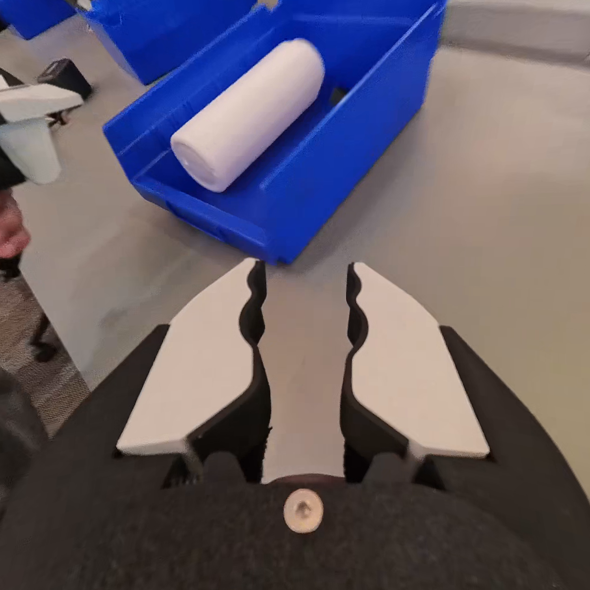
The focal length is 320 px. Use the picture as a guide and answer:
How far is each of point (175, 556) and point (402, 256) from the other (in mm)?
263

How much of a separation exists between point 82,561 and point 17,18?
61.13 inches

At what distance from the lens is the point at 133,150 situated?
328 millimetres

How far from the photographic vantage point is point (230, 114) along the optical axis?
32.9cm

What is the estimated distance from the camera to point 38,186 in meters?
0.495

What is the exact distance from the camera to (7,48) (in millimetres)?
1038

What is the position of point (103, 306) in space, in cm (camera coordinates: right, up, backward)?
(-19.2, -1.1, -33.1)

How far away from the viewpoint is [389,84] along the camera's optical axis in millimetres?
274

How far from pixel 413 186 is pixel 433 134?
8.1 cm

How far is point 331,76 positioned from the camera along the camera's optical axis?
1.361 ft

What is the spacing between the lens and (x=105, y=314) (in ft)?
1.066

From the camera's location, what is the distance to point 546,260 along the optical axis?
0.781ft

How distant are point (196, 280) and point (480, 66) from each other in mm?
427

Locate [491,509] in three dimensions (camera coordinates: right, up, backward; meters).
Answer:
(0.033, -0.036, -0.052)

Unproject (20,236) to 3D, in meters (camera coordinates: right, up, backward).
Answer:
(-0.226, 0.049, -0.272)

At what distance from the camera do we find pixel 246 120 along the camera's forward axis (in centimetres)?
33.5

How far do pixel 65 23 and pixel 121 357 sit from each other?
1.311 meters

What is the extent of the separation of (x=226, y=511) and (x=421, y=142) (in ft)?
1.247
